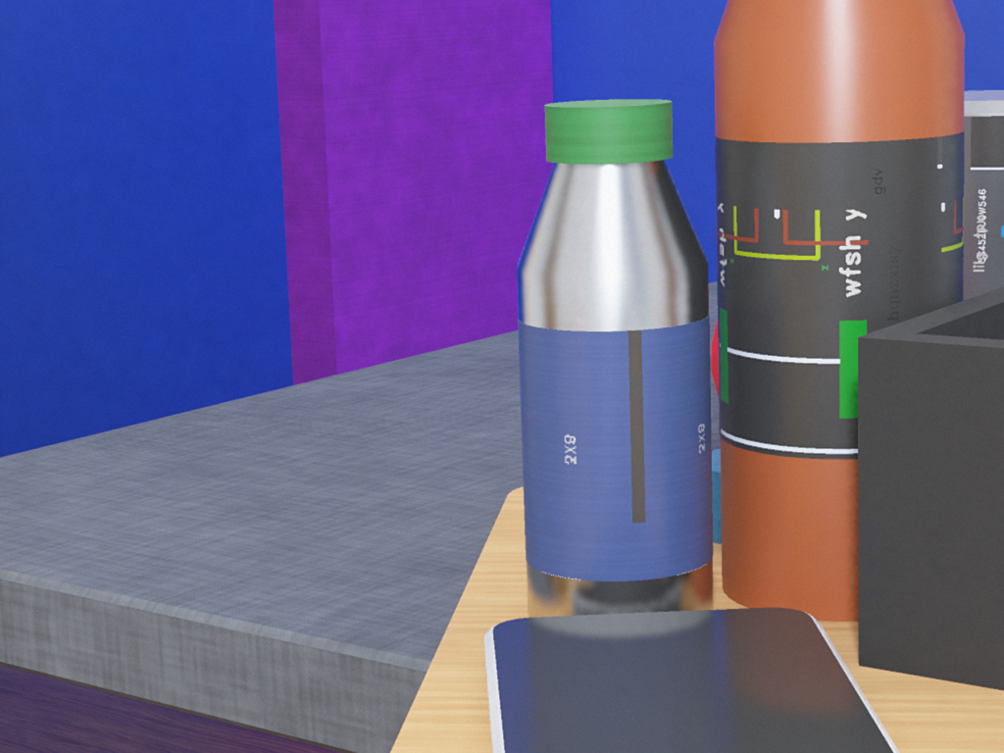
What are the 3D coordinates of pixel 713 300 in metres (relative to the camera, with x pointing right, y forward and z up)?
(0.104, 1.030, 0.037)

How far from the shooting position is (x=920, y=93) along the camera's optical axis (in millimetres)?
487

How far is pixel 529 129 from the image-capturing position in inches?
122.31

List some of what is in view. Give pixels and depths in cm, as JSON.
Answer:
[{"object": "bottle", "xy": [615, 373], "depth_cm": 48.4}]

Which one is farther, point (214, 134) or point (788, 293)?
point (214, 134)

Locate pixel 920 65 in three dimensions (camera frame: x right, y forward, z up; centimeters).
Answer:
(9.7, 48.5, 7.2)

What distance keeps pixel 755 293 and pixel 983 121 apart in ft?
0.84

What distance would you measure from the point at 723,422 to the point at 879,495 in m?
0.07

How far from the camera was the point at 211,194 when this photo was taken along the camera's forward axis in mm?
3513

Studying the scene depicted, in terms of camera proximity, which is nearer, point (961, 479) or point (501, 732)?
point (501, 732)

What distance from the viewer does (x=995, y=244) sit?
733 millimetres

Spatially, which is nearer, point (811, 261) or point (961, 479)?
point (961, 479)

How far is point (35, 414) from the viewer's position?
3646 mm

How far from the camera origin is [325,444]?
2.400ft

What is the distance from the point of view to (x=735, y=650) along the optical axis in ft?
1.51

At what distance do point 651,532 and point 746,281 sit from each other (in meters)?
0.07

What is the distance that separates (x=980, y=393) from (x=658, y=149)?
96mm

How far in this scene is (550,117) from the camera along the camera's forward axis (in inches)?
19.29
